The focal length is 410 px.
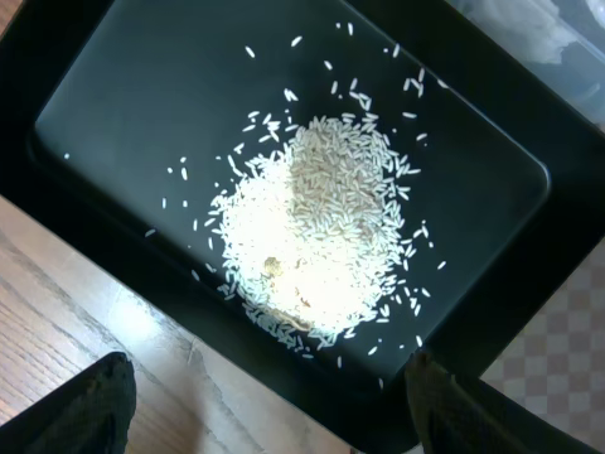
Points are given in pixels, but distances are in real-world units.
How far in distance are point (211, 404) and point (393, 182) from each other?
0.549 feet

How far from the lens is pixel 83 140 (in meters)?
0.213

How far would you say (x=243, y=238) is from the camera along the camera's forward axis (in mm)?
224

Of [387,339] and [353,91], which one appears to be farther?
[387,339]

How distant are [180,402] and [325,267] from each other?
0.394ft

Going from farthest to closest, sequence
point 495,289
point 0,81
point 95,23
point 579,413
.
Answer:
point 579,413 > point 495,289 > point 95,23 > point 0,81

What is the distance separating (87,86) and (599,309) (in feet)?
1.021

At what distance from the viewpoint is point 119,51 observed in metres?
0.208

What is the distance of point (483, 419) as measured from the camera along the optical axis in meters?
0.066

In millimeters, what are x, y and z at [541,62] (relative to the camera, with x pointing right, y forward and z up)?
(114, 205, 79)

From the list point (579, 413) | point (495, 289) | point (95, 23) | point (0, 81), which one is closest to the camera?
point (0, 81)

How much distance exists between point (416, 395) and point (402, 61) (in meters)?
0.179

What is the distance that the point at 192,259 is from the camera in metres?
0.225

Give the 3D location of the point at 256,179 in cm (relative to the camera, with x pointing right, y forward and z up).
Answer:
(-2.5, 22.1, 2.6)

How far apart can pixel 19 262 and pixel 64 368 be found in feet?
0.225

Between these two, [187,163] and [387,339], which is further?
[387,339]

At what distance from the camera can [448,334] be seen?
236 mm

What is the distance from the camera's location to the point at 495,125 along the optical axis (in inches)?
8.93

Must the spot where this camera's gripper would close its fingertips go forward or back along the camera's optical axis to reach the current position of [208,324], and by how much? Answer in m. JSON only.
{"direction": "forward", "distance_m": 0.111}

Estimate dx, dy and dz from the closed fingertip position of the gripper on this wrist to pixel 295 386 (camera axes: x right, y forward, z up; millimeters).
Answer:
(5, 119, -49)

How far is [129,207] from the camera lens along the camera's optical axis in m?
0.219

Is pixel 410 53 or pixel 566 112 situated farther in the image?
pixel 410 53

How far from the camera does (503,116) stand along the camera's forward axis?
0.724 feet

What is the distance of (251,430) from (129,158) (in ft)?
0.575

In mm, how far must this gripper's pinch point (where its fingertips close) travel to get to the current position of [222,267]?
137

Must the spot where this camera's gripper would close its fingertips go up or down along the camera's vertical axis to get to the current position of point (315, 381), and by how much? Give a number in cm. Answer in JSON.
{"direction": "down", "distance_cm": 5.4}

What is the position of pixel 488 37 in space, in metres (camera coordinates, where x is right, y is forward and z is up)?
(0.080, 0.183, 0.082)
